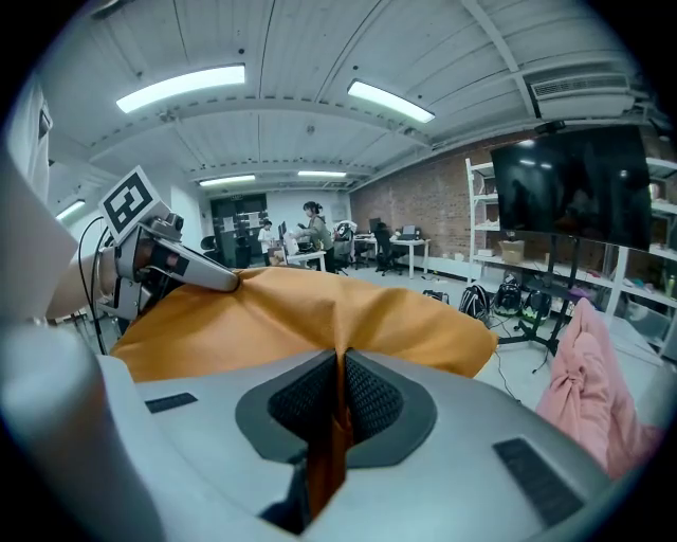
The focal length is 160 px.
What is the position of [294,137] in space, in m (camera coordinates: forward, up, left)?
(2.362, 2.400, 0.816)

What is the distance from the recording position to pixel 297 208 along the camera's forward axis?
4.774 meters

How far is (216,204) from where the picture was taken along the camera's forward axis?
397.2 centimetres

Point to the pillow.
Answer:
(316,317)

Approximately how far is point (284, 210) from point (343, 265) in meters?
3.071

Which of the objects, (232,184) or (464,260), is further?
(232,184)

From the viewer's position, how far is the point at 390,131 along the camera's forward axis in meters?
2.060

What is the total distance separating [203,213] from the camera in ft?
11.748

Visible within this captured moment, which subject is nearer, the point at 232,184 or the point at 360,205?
the point at 232,184

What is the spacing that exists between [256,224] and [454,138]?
208.62 inches

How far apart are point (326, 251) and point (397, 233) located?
214.7 cm

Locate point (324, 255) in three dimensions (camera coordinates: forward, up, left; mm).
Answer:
(2419, 212, 235)

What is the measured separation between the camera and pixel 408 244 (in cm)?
291.7

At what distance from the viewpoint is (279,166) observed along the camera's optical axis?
3232 mm

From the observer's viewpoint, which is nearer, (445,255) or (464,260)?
(464,260)

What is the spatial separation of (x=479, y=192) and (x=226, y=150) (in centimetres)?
449.5

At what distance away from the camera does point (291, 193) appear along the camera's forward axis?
4625 millimetres

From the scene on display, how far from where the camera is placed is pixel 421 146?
2.667 meters
